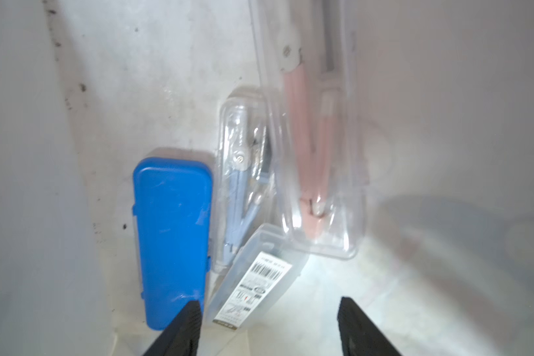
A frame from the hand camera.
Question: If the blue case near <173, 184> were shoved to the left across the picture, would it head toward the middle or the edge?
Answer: the edge

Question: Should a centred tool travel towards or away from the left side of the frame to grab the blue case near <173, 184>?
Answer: towards

